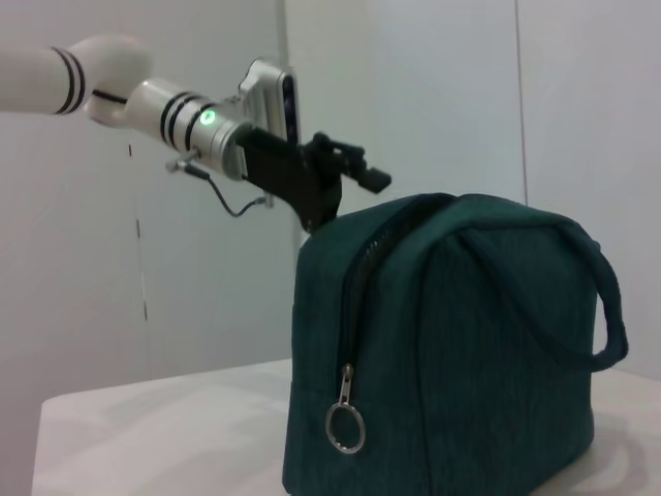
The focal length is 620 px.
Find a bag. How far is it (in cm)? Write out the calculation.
Position in the image: (444, 342)
Endpoints: (291, 344), (627, 344)
Size in the image = 627 - 291 = 336 px
Physical size ≈ 21.4 cm
Depth = focal length × physical size / size in the image = 620 × 21.4 / 336 = 39.5 cm
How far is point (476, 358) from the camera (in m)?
0.373
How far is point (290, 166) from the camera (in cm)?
51.7
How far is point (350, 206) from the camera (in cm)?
113.5
